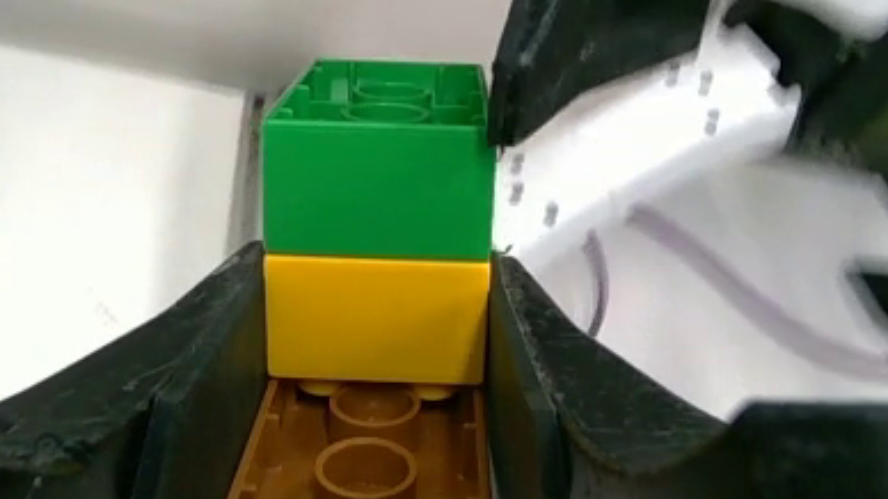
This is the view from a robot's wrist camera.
Q: To get to the yellow brick at pixel (x=346, y=317), does the green brick at pixel (x=376, y=156) need to travel up or down in the frame?
A: down
Q: Is the 0.076 meters finger gap too small to fit the green brick at pixel (x=376, y=156)?
A: no
